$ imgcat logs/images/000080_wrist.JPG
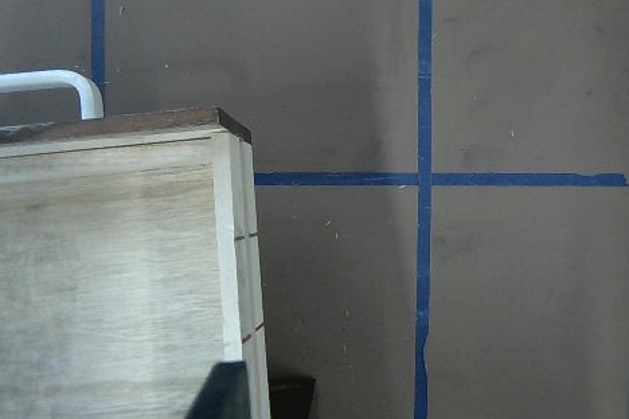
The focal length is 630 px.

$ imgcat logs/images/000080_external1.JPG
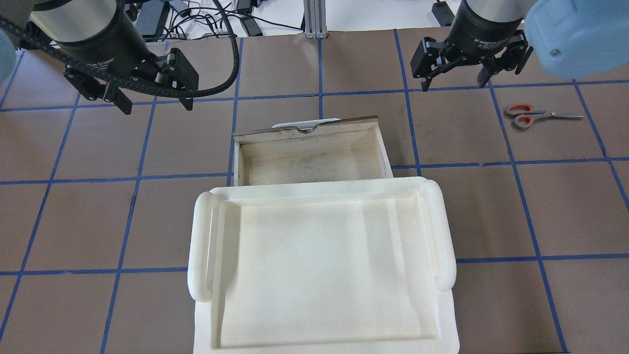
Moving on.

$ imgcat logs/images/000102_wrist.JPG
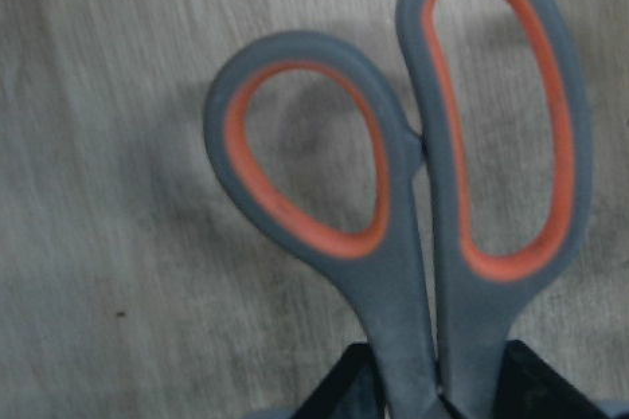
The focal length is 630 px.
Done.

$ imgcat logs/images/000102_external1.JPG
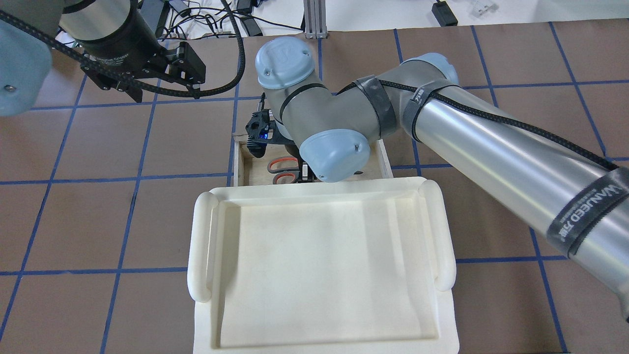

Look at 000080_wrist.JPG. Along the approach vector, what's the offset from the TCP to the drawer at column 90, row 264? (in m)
Something like 0.200 m.
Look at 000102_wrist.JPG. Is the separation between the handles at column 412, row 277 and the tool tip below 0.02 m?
No
